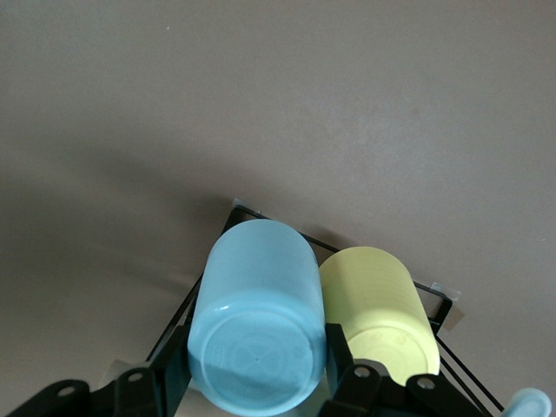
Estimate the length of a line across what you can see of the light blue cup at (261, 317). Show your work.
Physical size ≈ 5.4 cm
Edge pixels: (193, 317), (323, 317)
Size in the image = 323 - 193 = 130 px
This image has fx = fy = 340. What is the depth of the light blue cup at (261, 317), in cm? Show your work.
Distance from the camera = focal length × physical size / size in the image = 340 × 5.4 / 130 = 14.1 cm
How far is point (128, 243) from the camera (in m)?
0.32
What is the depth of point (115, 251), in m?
0.32
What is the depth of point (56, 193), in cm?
31.0
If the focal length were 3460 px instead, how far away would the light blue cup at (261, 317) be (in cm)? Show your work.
Distance from the camera = focal length × physical size / size in the image = 3460 × 5.4 / 130 = 143.7 cm
